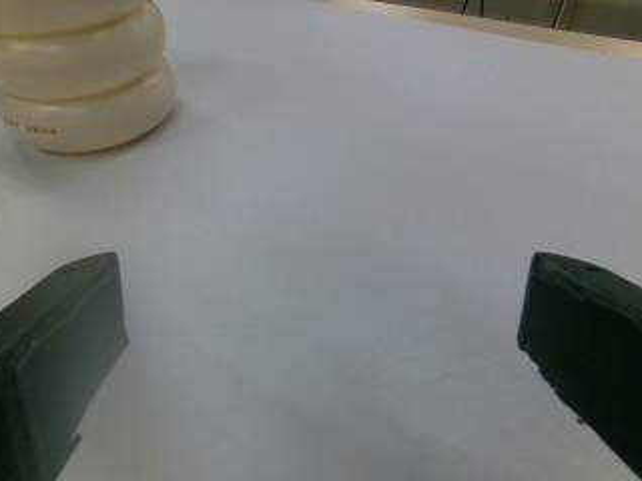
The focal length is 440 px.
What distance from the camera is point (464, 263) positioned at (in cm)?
18.2

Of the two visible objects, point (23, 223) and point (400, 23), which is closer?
point (23, 223)

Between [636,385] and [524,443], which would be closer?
[636,385]

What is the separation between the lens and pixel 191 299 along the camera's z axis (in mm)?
164

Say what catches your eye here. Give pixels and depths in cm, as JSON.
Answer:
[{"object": "cup", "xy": [73, 81], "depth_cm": 20.2}]

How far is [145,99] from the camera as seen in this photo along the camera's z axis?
0.23m

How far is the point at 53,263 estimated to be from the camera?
0.17 metres

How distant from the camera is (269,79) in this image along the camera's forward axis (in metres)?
0.30

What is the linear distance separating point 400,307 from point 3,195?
202 millimetres

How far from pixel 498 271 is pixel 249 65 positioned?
0.24 metres

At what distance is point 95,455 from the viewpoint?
4.80 inches

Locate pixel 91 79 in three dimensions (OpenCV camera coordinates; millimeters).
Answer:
(-114, -80, 206)

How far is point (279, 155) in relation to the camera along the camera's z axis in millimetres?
236

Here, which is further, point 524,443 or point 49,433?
point 524,443

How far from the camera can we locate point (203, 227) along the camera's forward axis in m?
0.19

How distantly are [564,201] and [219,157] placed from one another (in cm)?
17.1

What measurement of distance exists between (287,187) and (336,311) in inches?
3.09

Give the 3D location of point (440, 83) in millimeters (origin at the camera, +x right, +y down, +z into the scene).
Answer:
(79, -106, 300)
